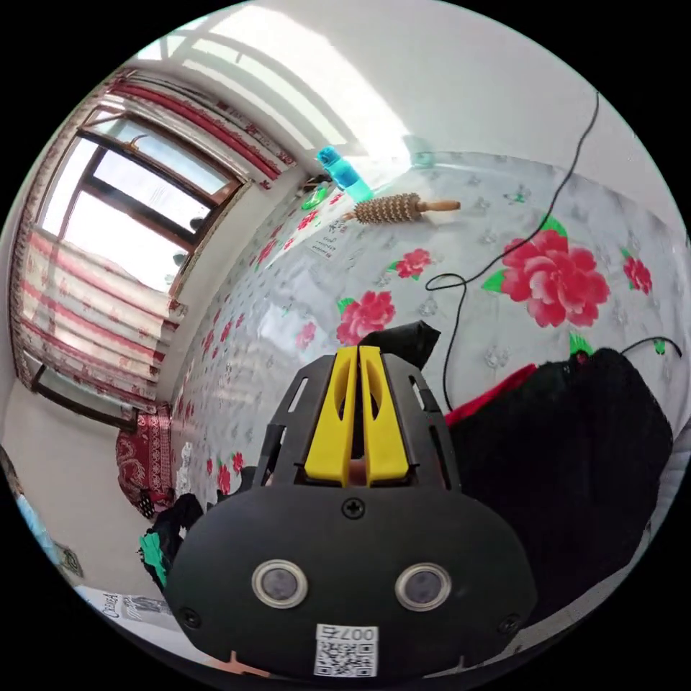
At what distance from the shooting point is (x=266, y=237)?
55.09 inches

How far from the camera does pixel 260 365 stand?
69.5 centimetres

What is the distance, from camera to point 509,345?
0.841 ft

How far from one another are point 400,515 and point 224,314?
61.09 inches

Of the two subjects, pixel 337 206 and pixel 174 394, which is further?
pixel 174 394

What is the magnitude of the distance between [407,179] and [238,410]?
108.3 cm

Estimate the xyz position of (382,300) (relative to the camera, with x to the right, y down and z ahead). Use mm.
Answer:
(87, -122, 448)

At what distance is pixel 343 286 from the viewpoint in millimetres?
552

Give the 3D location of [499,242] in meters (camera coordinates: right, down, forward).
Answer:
(0.319, -0.228, 0.305)

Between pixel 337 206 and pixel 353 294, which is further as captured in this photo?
pixel 337 206

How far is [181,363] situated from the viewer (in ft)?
5.66

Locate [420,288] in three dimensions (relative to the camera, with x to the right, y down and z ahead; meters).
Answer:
(0.161, -0.138, 0.395)

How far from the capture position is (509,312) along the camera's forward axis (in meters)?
0.27

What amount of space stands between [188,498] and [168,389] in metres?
1.51

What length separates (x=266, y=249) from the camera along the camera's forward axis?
1231mm

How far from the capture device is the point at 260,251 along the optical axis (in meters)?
1.31

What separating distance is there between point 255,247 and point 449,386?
68.82 inches

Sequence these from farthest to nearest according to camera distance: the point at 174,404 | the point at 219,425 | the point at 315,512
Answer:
the point at 174,404 → the point at 219,425 → the point at 315,512

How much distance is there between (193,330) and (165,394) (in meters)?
0.92

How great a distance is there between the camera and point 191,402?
4.100 feet

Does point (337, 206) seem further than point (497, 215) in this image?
Yes

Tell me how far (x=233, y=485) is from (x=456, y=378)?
0.79 meters

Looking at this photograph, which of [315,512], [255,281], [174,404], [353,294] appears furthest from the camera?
[174,404]
